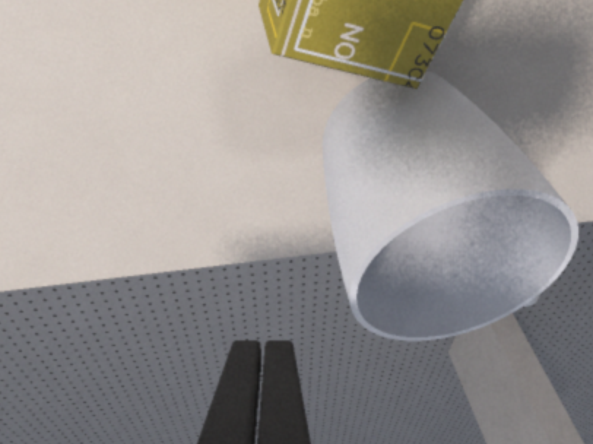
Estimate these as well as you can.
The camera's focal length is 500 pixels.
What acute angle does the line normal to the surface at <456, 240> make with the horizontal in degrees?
5
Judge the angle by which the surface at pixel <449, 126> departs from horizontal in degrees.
86
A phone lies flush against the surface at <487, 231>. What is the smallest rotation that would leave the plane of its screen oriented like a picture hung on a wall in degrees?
4
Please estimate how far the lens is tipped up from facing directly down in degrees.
46
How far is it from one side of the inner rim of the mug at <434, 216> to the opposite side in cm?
6.9
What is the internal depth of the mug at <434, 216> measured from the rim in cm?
7.3
